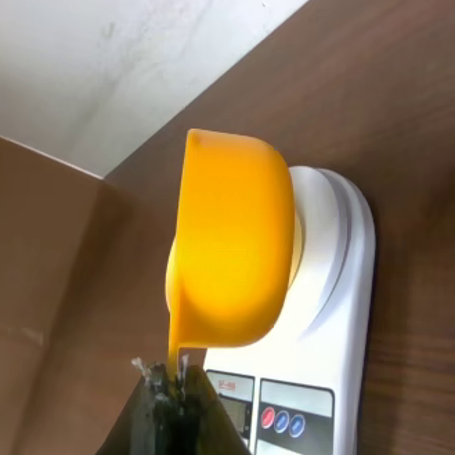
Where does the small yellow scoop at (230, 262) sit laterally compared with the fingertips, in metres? right by 0.011 metres
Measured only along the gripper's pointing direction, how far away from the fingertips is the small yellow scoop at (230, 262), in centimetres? about 1.8 centimetres
